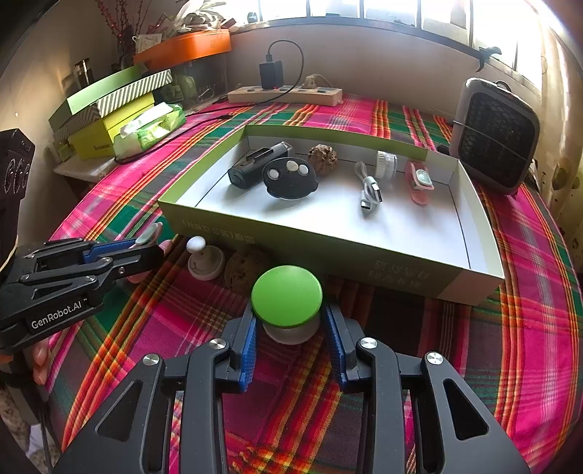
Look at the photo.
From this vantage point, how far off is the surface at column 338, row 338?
8.3 centimetres.
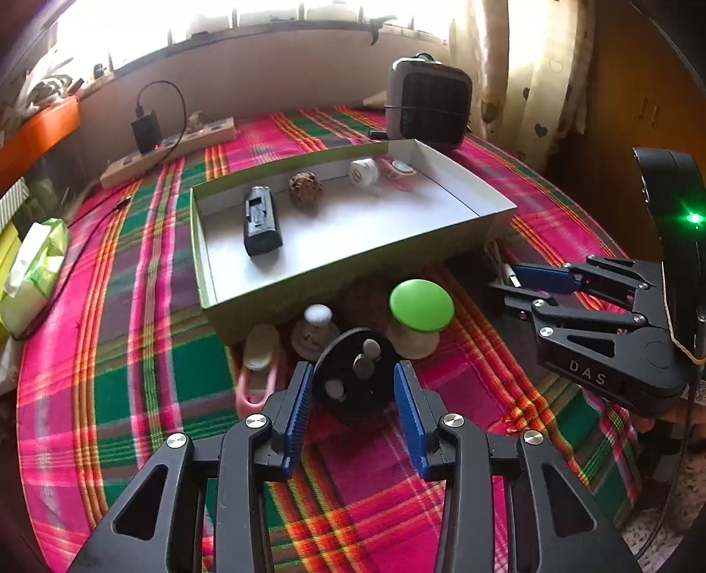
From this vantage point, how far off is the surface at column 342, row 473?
10.9 centimetres.
